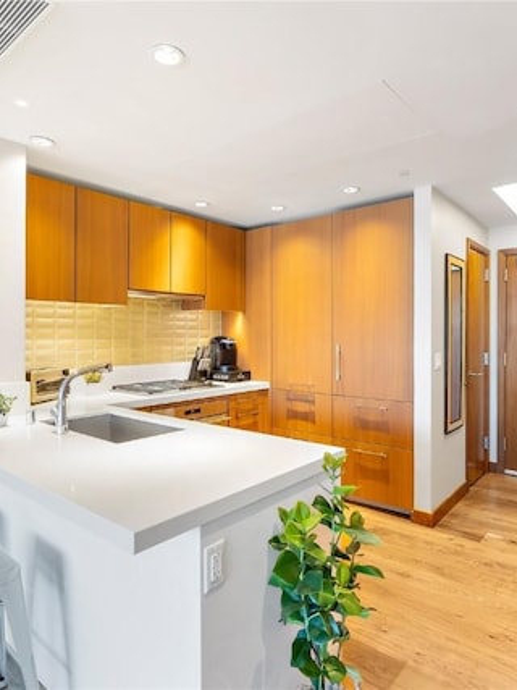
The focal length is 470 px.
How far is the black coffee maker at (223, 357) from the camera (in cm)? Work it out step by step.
Opposite edges: (223, 335), (223, 372)
True span ≈ 33.4 cm
Span in pixels = 372 - 335 = 37 px
Distance = focal length × true span / span in pixels = 470 × 33.4 / 37 = 424.3 cm
